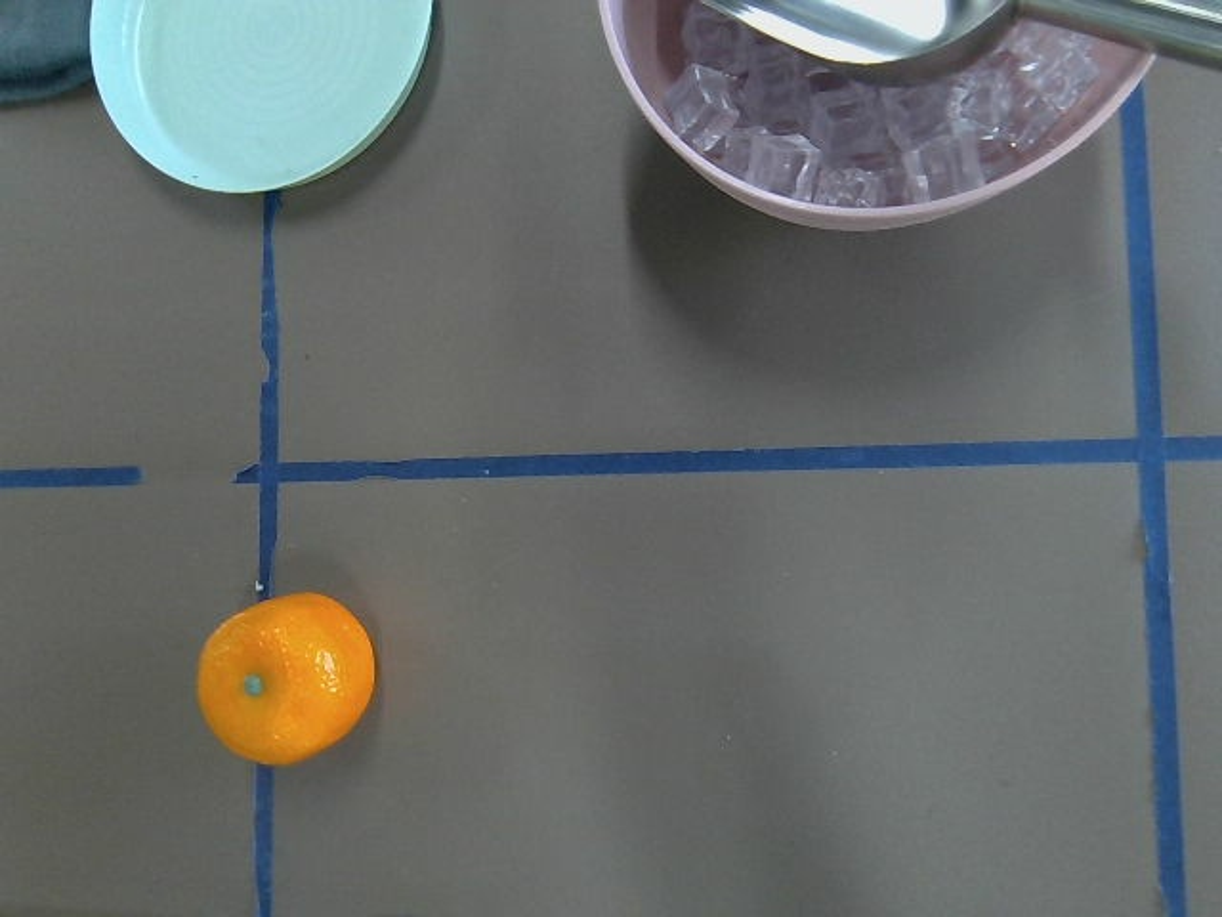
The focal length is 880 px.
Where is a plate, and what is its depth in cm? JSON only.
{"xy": [235, 94], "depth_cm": 45.6}
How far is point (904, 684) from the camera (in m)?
0.39
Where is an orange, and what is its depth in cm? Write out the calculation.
Location: (287, 667)
Endpoints: (257, 604), (316, 753)
Size in pixels = sqrt((316 - 257)^2 + (753 - 604)^2) = 160 px
Physical size ≈ 7.0 cm
Depth = focal length * physical size / size in pixels = 880 * 7.0 / 160 = 38.5 cm
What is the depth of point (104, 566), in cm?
45.8
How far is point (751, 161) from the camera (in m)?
0.35
